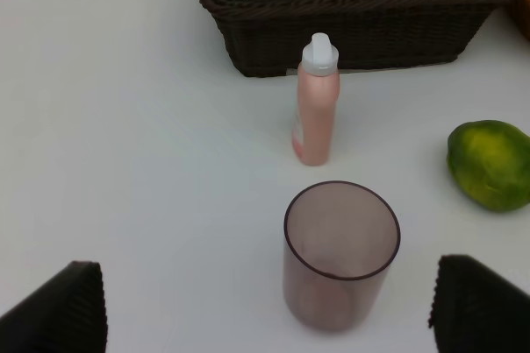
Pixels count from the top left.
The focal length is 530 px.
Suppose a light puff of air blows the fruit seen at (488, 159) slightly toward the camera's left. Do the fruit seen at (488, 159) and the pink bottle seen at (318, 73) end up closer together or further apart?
Closer together

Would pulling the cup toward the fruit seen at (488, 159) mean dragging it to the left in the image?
No

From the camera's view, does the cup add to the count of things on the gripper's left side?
No

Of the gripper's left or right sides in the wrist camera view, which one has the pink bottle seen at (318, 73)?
Right

